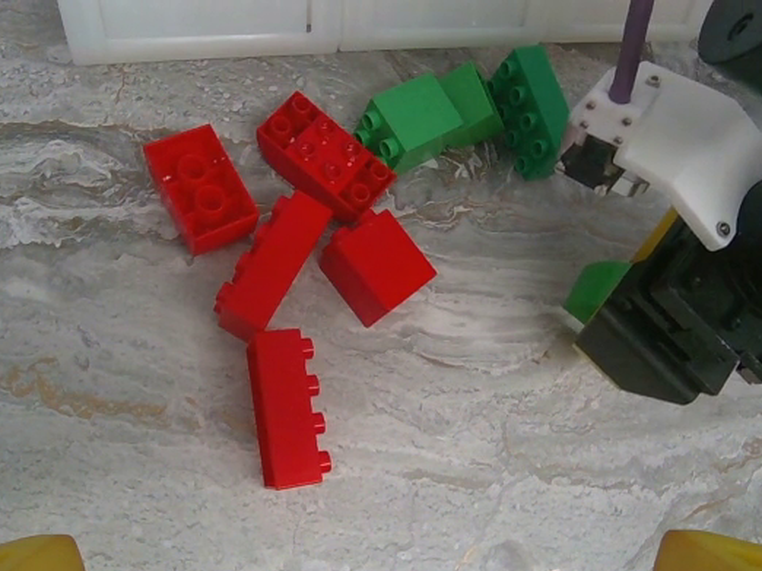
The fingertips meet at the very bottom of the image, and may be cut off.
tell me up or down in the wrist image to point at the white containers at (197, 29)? up
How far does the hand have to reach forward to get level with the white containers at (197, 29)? about 21.8 cm
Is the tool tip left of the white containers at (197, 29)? nope
